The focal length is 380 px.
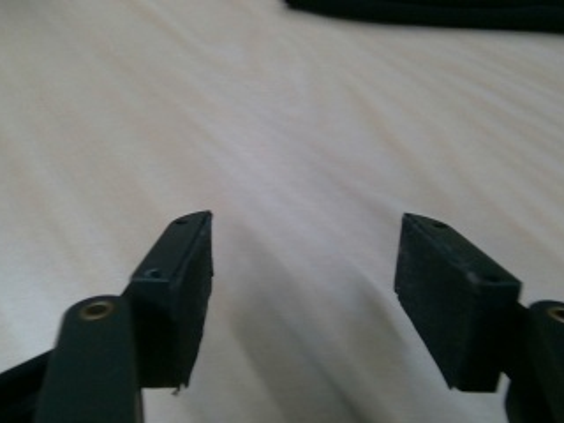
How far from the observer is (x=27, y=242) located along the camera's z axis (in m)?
0.131

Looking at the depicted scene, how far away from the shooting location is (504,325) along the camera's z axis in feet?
0.221

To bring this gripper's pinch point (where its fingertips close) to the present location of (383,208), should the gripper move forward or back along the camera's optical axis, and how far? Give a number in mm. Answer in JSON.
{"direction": "forward", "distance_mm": 24}

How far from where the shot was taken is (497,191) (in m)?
0.140

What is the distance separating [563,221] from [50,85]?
0.210 metres

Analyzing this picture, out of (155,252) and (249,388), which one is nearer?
(155,252)

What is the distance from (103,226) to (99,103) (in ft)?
0.196

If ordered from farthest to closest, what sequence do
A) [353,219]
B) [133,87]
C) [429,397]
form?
[133,87] → [353,219] → [429,397]

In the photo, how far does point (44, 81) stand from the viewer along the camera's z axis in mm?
167

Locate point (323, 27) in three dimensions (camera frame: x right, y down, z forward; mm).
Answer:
(19, -87, 181)

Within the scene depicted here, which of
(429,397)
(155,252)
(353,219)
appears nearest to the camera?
(155,252)

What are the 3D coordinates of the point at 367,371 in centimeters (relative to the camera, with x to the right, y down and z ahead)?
(2.5, 4.6, 11.2)

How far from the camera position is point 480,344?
6.9cm

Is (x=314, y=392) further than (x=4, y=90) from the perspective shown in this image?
No

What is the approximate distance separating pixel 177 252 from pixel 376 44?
0.147 meters

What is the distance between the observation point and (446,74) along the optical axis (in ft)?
0.549

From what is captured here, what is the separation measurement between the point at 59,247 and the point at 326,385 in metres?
0.100

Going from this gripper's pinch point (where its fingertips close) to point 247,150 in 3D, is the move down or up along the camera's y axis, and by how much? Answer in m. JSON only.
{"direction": "up", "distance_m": 0.030}

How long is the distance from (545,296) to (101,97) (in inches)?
7.13

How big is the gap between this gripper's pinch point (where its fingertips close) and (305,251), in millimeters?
18

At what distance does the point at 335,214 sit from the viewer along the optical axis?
0.136 meters

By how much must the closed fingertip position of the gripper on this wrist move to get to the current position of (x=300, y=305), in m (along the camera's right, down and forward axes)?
(0.001, 0.023, 0.008)

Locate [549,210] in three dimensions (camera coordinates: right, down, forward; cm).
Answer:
(9.3, 0.0, 13.6)

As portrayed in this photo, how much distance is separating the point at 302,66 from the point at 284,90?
17 mm

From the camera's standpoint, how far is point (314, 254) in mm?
129

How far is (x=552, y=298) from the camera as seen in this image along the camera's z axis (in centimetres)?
12.2
